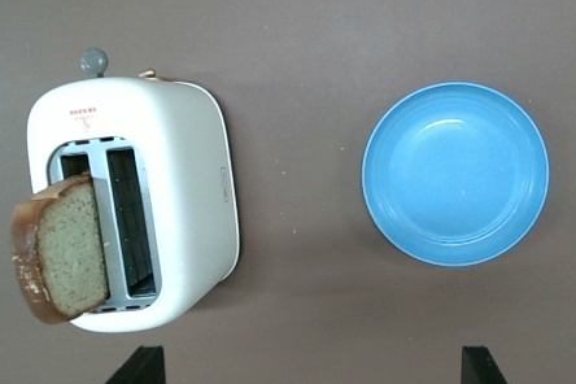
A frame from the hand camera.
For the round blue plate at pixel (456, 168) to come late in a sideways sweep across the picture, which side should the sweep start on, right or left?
Left

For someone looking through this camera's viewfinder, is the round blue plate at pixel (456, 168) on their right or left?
Right

